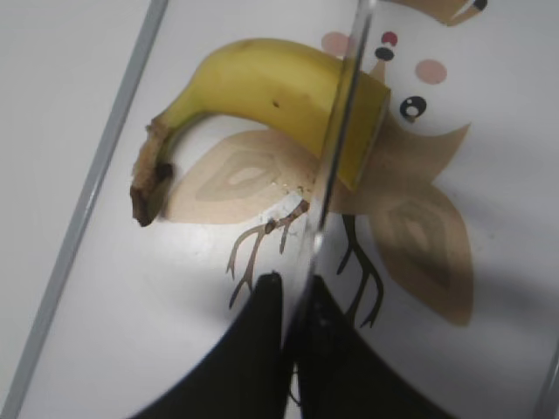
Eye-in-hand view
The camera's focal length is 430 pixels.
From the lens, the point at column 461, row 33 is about 18.7 cm away.
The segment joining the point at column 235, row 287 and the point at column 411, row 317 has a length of 7.8 cm.
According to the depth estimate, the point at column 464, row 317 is 18.3 cm from the camera.
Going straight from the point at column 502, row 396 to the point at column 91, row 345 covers 18.1 cm.
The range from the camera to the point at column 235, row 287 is 19.2 cm.
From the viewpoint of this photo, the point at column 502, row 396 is 18.1 cm away.
